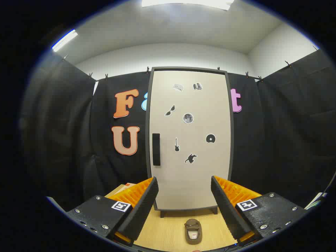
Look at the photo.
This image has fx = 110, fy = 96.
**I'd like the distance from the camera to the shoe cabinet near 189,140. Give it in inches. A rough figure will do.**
About 17 inches

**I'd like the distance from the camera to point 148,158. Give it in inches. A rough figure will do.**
About 17 inches

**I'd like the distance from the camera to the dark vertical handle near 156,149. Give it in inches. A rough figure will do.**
About 16 inches

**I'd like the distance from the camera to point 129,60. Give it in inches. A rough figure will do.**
About 49 inches

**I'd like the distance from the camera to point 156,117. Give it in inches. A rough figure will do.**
About 17 inches

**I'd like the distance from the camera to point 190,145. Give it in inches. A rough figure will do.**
About 17 inches

